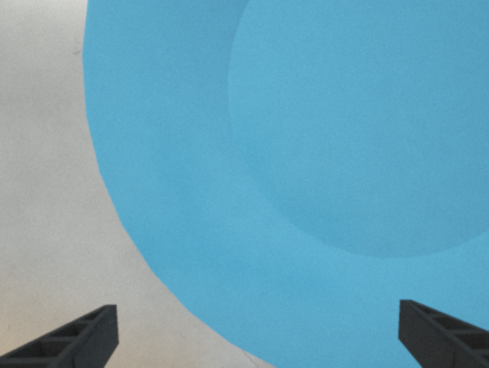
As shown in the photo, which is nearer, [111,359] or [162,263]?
[162,263]

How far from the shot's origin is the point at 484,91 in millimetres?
126

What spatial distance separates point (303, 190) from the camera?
130 mm

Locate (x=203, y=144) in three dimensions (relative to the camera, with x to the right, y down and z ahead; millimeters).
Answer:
(-16, -16, 124)

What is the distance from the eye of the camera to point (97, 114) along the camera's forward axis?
0.115 metres

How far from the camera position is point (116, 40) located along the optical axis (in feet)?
0.371

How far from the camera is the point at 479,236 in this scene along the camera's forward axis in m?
0.133

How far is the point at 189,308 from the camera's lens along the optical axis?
123 millimetres

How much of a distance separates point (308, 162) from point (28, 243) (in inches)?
5.05

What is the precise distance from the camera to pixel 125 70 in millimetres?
115

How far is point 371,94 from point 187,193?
0.085 meters

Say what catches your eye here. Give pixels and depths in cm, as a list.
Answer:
- plate [299,164]: 12.9 cm

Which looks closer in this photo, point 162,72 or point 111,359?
point 162,72

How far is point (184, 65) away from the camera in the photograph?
4.69 inches

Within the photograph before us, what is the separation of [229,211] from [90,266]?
0.069 metres

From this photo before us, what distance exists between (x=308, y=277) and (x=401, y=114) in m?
0.078

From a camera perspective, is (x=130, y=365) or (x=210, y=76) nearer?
(x=210, y=76)

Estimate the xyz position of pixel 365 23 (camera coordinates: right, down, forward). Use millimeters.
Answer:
(48, -64, 123)
